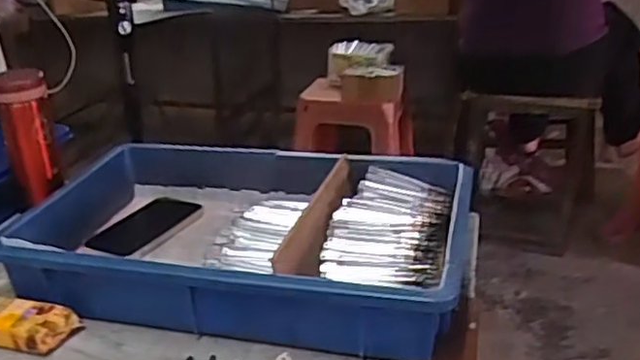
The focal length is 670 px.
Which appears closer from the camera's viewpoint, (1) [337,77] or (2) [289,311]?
(2) [289,311]

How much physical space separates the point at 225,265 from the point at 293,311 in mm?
140

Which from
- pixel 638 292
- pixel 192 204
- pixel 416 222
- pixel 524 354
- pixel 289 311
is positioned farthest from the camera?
pixel 638 292

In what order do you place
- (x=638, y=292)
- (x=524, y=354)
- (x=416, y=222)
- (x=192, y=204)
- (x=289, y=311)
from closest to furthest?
1. (x=289, y=311)
2. (x=416, y=222)
3. (x=192, y=204)
4. (x=524, y=354)
5. (x=638, y=292)

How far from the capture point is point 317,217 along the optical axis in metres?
0.63

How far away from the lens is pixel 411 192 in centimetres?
69.8

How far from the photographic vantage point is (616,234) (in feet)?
5.81

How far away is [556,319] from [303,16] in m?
0.99

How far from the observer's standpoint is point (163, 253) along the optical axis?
700mm

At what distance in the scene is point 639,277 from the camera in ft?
5.43

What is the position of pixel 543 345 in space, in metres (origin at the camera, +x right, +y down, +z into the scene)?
(0.478, 0.362, 1.475)

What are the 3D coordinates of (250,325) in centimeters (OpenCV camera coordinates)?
(-5.9, 12.4, 55.7)

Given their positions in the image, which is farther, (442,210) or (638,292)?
(638,292)

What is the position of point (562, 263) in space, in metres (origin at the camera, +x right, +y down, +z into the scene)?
(0.619, 0.220, 1.787)

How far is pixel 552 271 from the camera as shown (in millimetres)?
1761

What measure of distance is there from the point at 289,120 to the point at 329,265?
1847 millimetres

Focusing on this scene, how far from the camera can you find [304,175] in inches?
30.36

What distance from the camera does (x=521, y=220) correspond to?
1.90 metres

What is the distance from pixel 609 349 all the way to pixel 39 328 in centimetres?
125.1

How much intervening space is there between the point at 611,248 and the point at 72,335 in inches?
60.39

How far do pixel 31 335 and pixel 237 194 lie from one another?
1.018 feet

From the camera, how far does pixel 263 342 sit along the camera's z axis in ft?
1.85

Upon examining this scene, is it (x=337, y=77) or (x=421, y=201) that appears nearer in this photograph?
(x=421, y=201)
